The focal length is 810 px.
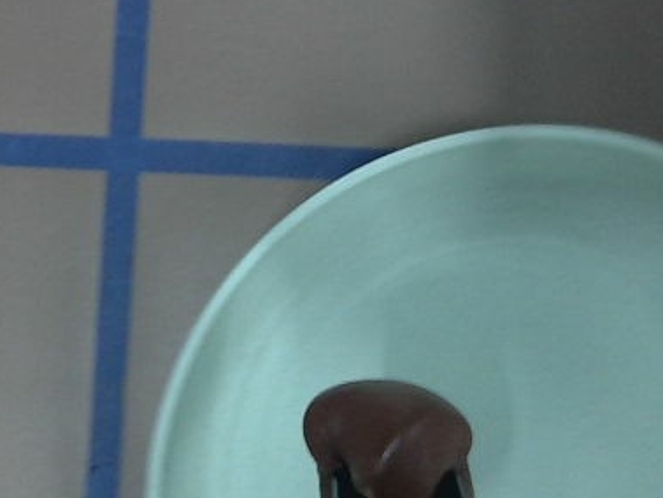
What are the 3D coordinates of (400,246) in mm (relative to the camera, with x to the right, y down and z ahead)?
(19, -1, 225)

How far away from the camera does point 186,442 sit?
8.54 inches

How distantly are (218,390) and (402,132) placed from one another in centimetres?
8.9

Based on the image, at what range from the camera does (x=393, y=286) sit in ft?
0.749

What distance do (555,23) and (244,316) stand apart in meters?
0.120

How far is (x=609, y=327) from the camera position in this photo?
228mm

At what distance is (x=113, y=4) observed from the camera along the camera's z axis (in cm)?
23.4

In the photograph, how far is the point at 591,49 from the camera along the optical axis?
0.229 meters

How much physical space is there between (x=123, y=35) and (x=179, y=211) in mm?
54

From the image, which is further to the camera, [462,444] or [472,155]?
[472,155]

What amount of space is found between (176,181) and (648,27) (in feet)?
0.465

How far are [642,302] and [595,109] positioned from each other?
0.056m

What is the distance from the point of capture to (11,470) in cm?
24.0

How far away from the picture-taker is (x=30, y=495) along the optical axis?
24.0cm

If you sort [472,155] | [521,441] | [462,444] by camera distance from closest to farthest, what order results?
[462,444]
[472,155]
[521,441]

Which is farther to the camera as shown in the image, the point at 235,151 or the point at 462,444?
the point at 235,151

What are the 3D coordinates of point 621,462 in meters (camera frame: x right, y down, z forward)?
(0.082, 0.060, 0.230)

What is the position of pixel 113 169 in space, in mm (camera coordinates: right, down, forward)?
(-63, -23, 236)

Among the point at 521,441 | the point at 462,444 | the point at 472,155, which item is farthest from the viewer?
the point at 521,441

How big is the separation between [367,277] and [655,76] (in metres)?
0.100

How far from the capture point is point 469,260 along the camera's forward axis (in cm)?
22.8

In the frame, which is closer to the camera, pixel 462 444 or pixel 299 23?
pixel 462 444

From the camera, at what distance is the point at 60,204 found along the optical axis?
0.237m
